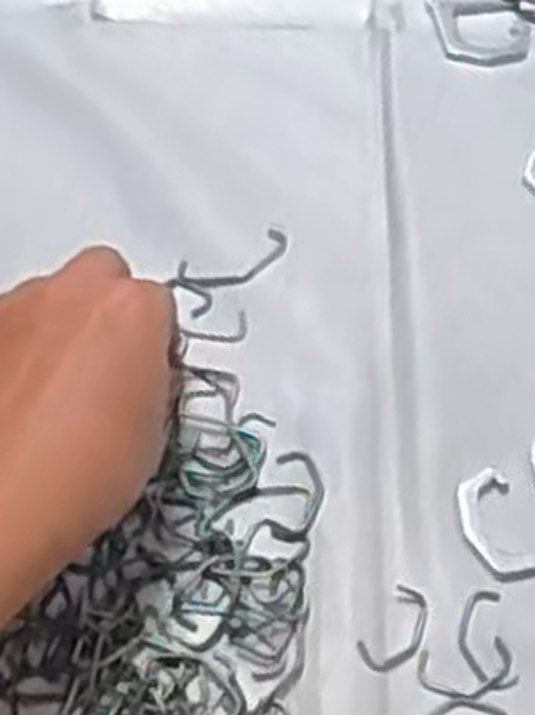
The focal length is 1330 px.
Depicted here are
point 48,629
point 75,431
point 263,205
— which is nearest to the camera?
point 75,431

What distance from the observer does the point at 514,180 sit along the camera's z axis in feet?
1.776

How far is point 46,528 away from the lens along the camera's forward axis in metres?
0.391

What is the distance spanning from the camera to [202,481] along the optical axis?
0.476 meters

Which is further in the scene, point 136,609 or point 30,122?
point 30,122

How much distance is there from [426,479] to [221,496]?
2.89 inches

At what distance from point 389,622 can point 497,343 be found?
0.119 metres

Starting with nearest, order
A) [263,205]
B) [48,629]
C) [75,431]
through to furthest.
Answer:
[75,431]
[48,629]
[263,205]

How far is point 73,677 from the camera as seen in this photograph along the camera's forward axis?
442mm

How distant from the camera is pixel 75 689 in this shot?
0.440 m

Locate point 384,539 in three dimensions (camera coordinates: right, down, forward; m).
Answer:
(0.041, 0.063, 0.465)

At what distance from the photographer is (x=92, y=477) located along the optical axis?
40.0cm

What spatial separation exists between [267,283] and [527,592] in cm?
15.3

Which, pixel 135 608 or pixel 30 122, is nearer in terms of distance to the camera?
pixel 135 608

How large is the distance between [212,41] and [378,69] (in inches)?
2.88

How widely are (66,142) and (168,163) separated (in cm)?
4.3

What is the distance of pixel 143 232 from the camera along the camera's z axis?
0.526 m

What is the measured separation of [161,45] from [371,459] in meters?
0.214

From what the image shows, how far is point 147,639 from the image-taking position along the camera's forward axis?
44.8cm

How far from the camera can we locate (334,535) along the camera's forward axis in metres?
0.465

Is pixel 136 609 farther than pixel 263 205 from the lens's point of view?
No

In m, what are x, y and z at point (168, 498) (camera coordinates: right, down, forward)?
(-0.035, 0.050, 0.473)

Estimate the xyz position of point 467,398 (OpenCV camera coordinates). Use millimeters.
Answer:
(74, 15, 492)
